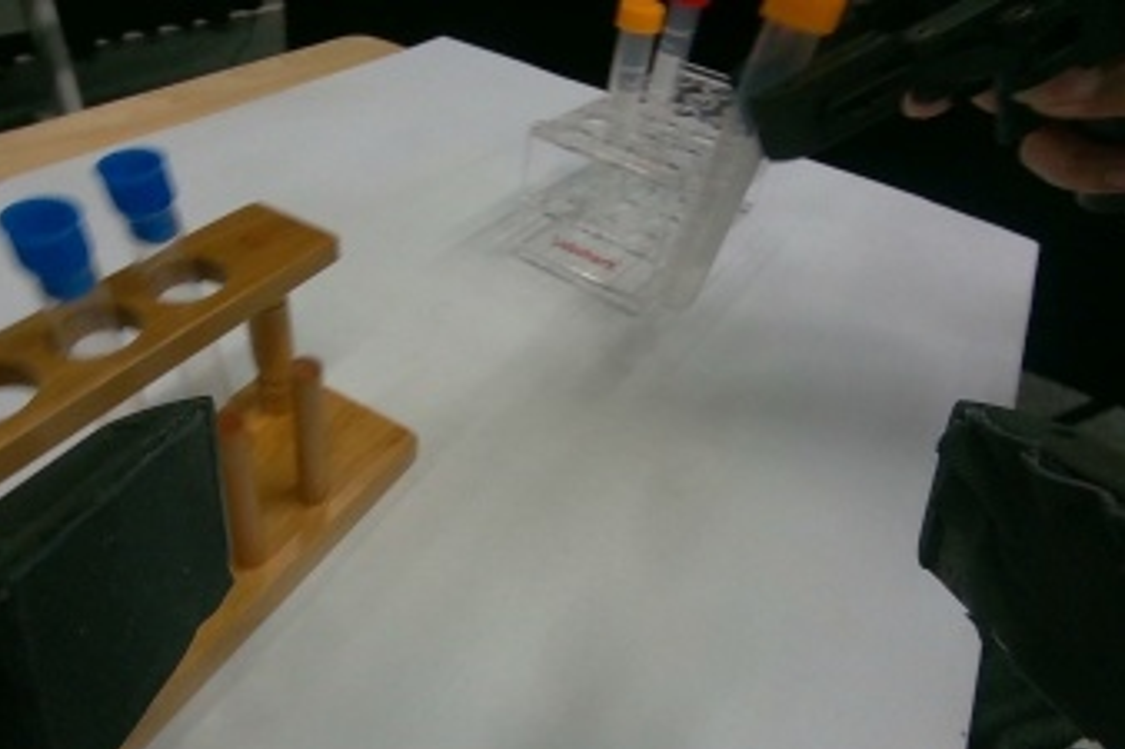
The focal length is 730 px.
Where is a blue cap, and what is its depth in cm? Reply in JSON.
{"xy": [41, 224], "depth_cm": 15.4}
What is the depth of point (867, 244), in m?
0.449
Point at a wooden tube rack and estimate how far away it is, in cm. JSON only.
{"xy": [257, 251], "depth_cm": 21.7}
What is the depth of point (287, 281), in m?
0.216
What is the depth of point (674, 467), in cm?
29.0
